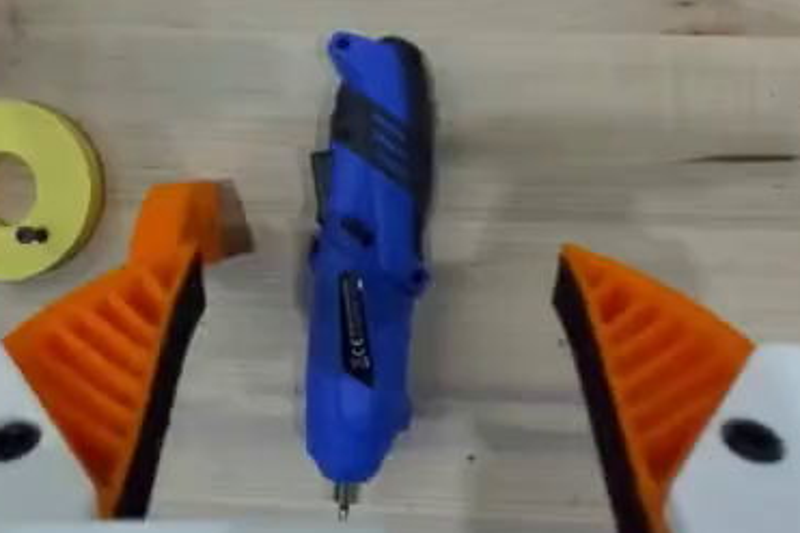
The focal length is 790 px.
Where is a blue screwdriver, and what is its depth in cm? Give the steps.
Pixel: (371, 279)
Opposite edges: (358, 487), (377, 40)
Span in pixels = √((377 − 358)² + (487 − 40)²) = 447 px
True span ≈ 19.9 cm
Depth = focal length × true span ÷ span in pixels = 790 × 19.9 ÷ 447 = 35.2 cm
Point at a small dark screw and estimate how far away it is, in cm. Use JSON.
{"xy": [31, 234], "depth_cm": 36.9}
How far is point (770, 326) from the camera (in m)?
0.38
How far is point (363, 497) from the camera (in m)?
0.39
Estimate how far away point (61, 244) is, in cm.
37.9
